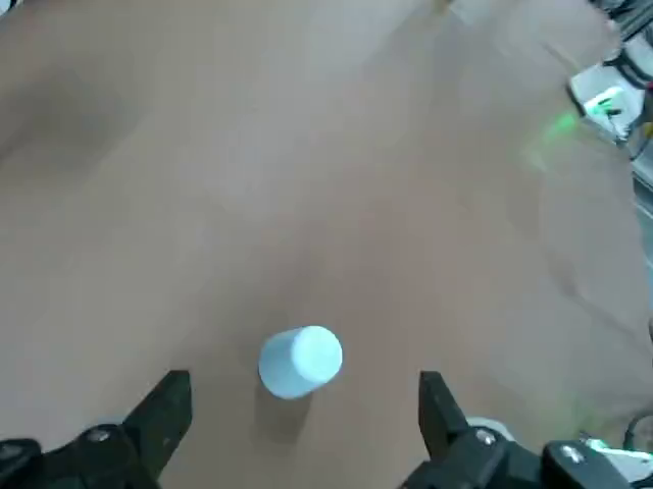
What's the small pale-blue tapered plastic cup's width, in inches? about 2.6 inches
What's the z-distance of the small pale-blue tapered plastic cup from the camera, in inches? about 15.3 inches
